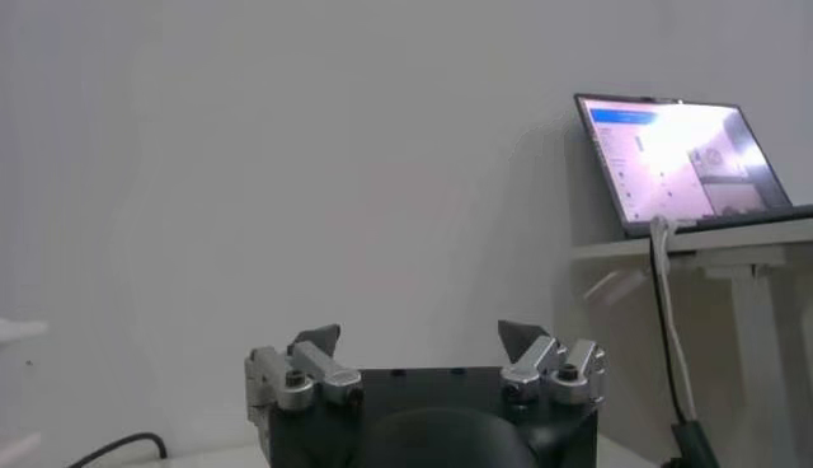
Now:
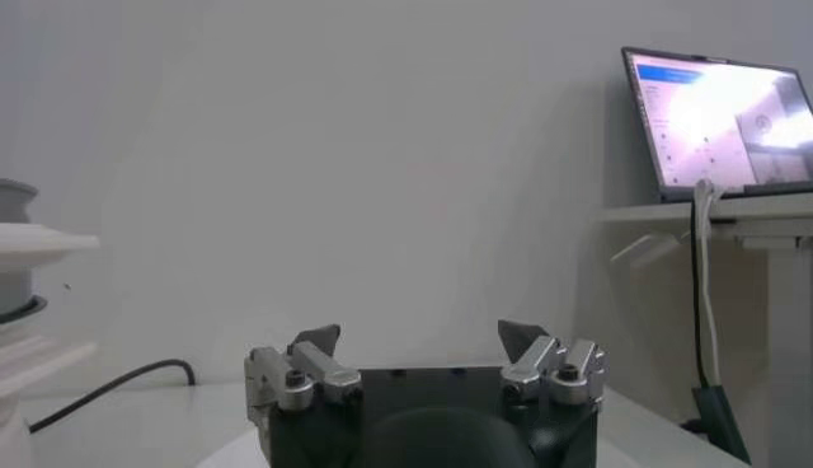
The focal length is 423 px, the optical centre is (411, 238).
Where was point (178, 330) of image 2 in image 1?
[148, 400]
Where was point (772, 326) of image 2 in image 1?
[744, 353]
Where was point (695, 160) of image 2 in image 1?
[654, 195]
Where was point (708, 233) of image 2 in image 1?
[666, 266]
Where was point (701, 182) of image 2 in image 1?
[656, 218]
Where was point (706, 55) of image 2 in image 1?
[654, 96]
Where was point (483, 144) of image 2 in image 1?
[450, 192]
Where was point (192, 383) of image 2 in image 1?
[164, 456]
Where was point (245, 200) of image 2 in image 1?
[216, 262]
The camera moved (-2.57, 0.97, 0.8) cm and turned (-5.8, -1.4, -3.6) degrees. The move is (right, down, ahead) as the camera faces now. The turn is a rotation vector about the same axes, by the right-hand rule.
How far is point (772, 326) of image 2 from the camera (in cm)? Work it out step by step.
In image 1: (744, 353)
Lens distortion: small
With the camera's turn undone = (744, 353) rotated by (5.8, 1.4, 3.6) degrees = (746, 331)
Shift in x = 746 − 772 = -26 px
Pixels from centre = 746 − 411 = 335 px
Depth = (focal length × move right − pixels from centre × move ahead) / shift = (423 × (-2.57) − 335 × 0.8) / (-26) = (-1087.11 − 268) / (-26) = -1355.11 / (-26) = 52.1 cm
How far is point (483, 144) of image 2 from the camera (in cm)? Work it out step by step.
In image 1: (450, 192)
Lens distortion: small
With the camera's turn undone = (450, 192) rotated by (5.8, 1.4, 3.6) degrees = (465, 151)
Shift in x = 465 − 483 = -18 px
Pixels from centre = 465 − 411 = 54 px
Depth = (focal length × move right − pixels from centre × move ahead) / shift = (423 × (-2.57) − 54 × 0.8) / (-18) = (-1087.11 − 43.2) / (-18) = -1130.31 / (-18) = 62.8 cm
